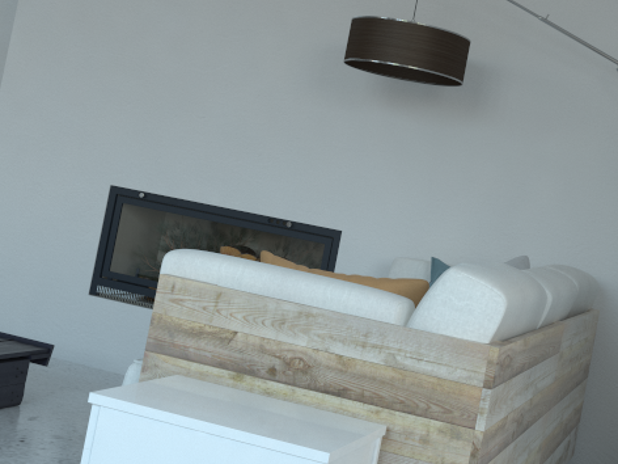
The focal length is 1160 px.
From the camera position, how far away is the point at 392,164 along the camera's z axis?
16.0 ft

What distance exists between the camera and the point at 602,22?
4.59m

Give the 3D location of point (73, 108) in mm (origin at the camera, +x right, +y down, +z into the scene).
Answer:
(-1070, -569, 5388)

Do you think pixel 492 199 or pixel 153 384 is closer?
pixel 153 384

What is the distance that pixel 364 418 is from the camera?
253 centimetres

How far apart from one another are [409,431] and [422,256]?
236 cm

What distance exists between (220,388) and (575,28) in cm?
267

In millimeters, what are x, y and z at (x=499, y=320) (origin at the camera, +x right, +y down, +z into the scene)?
(408, 189, 2481)

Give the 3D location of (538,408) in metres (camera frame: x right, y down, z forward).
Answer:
(0.64, 0.49, 3.24)

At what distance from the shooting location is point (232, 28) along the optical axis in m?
5.14

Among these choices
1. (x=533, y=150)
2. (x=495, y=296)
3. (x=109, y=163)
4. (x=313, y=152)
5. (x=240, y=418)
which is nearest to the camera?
(x=240, y=418)

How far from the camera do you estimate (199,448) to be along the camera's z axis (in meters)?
2.23

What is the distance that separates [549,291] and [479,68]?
1799mm

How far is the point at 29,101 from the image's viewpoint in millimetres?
5466

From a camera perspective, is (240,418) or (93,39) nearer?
(240,418)

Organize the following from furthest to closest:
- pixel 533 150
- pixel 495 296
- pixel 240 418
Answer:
pixel 533 150 > pixel 495 296 > pixel 240 418

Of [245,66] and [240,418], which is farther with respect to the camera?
[245,66]

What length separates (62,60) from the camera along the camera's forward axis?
17.8 feet

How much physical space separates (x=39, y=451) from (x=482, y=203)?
1996mm

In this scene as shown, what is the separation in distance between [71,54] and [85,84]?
16 centimetres

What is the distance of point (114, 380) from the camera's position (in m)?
5.09

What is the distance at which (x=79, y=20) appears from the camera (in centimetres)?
539

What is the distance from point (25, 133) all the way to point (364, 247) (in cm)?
172
